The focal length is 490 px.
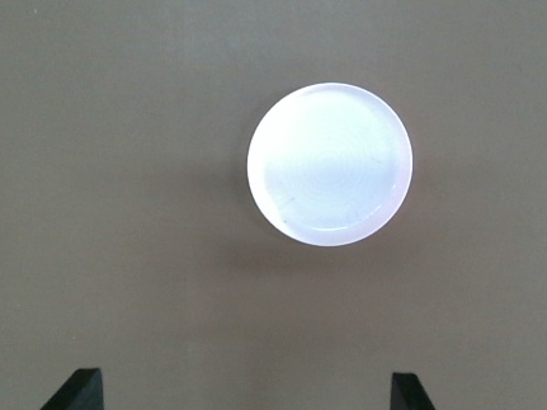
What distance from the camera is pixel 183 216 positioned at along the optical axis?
0.583 meters

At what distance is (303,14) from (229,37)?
0.084 metres

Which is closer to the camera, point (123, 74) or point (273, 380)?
point (123, 74)

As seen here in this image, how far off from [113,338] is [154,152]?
24.4cm

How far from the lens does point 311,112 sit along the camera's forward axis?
1.793 feet

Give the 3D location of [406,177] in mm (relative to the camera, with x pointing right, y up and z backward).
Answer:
(151, 32, -554)

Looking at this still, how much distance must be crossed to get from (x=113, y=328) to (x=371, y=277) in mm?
328

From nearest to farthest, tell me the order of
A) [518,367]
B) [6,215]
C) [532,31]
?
1. [532,31]
2. [6,215]
3. [518,367]

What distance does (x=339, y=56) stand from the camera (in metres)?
0.536

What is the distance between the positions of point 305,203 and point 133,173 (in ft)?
0.661

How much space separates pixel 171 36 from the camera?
21.01 inches

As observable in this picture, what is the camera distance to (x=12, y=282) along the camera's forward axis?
0.606 meters

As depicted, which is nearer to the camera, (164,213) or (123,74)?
(123,74)

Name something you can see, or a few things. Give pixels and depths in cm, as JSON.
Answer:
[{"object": "white plate", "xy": [329, 164], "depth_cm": 56.2}]

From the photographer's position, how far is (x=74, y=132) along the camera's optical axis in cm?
56.0

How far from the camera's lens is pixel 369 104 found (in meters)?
0.538

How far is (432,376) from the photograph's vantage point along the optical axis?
63.0 cm

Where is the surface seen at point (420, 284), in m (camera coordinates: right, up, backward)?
(0.181, -0.098, -0.600)
